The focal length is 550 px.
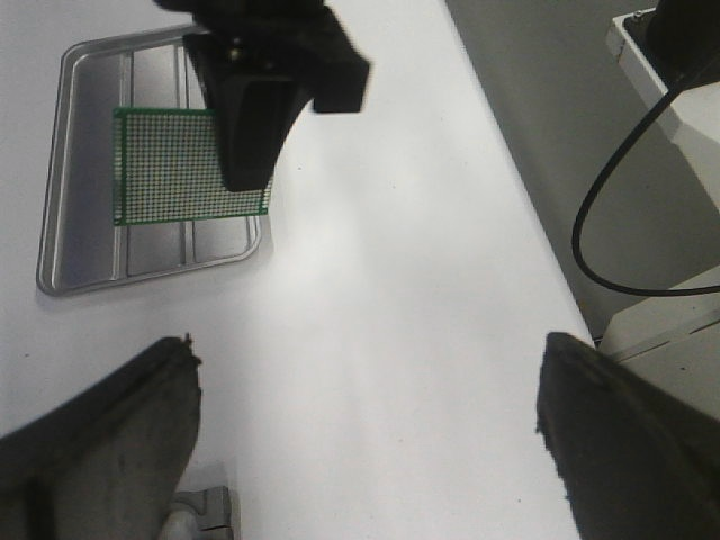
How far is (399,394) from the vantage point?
1.023 ft

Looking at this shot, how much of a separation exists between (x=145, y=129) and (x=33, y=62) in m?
0.27

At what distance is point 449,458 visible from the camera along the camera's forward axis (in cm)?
29.5

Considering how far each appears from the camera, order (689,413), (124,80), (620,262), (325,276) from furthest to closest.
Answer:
1. (620,262)
2. (124,80)
3. (325,276)
4. (689,413)

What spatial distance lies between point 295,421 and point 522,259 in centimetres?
16.9

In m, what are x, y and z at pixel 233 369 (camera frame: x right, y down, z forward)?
(-0.074, 0.071, 0.323)

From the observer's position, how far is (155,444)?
3.88 inches

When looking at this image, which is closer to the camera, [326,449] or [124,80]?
[326,449]

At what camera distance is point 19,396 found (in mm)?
318

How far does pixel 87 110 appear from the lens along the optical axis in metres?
0.42

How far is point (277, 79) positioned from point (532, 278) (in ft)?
0.66

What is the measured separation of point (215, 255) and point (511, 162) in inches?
8.28

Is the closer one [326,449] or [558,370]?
[558,370]

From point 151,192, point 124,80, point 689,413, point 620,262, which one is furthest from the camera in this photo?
point 620,262

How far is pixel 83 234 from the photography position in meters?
0.37

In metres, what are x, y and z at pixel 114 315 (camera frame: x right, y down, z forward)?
(-0.150, 0.042, 0.341)

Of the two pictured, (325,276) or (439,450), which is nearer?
(439,450)

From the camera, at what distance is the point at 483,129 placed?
1.312 ft

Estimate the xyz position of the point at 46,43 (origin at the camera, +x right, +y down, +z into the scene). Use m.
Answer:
(-0.256, -0.166, 0.456)

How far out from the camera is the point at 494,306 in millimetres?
335

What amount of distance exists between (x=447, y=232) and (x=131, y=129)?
19.8cm

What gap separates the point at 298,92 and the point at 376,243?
13.5 centimetres

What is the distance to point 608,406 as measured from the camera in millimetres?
89
